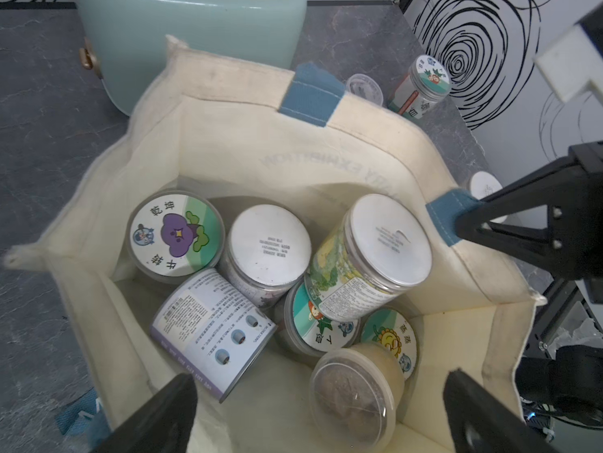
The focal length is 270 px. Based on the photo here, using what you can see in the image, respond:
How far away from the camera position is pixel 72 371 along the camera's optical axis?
0.918 ft

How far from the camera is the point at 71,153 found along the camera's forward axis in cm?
33.6

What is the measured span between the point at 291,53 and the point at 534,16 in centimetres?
54.3

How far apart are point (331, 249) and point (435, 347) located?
0.472ft

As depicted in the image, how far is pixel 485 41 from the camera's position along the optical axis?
59.0 centimetres

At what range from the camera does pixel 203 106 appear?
0.19m

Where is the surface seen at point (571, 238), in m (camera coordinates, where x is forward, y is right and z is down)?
(0.163, 0.174, 0.007)

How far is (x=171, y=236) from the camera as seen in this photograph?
0.751 feet

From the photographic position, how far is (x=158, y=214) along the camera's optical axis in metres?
0.23

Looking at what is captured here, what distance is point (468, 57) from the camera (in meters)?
0.63

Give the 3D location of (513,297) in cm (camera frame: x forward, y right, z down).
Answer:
(20.6, 16.9, 5.3)

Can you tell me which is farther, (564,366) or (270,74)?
(564,366)

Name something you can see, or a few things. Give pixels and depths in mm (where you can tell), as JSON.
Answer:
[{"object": "clear tub", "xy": [353, 402]}, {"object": "purple-flower lid", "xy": [176, 236], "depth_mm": 231}]

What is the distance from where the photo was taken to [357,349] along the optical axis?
0.745 feet

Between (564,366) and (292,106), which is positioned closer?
(292,106)

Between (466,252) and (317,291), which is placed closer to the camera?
(466,252)

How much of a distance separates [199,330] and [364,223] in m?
0.14

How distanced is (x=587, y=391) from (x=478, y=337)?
0.29 m
